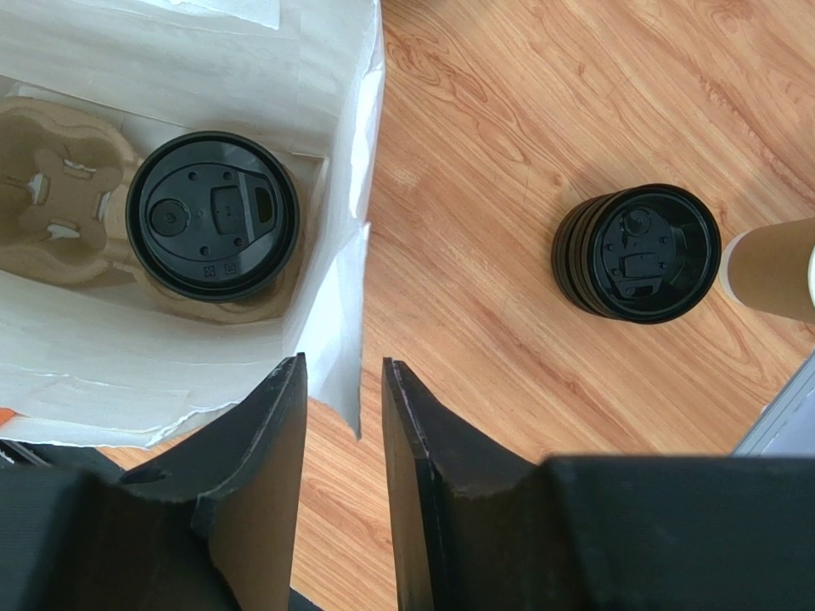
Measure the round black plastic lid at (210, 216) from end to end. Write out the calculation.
Real size ≈ 8.7 cm
Edge pixels: (126, 216), (299, 216)
Size in the image = 299 - 126 = 173 px
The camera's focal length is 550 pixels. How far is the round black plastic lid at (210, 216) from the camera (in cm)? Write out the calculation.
Depth = focal length * real size / size in the image = 550 * 8.7 / 173 = 27.7 cm
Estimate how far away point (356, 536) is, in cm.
42.1
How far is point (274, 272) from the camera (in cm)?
28.8
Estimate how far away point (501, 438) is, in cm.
42.7
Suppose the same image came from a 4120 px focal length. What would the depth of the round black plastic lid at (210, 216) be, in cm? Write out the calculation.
Depth = focal length * real size / size in the image = 4120 * 8.7 / 173 = 207.2 cm
